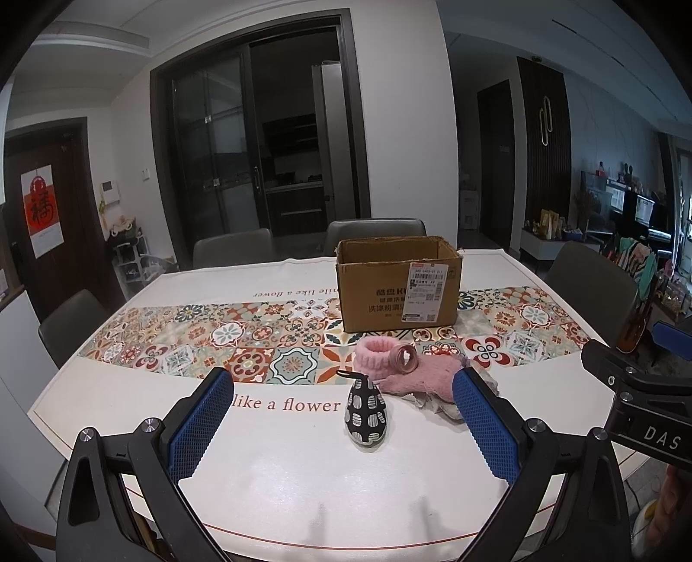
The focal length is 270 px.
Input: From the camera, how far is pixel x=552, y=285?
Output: Roughly 63.0 cm
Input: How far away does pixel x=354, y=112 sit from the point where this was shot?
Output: Roughly 133.8 cm
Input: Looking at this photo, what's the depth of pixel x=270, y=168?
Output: Roughly 357.0 cm
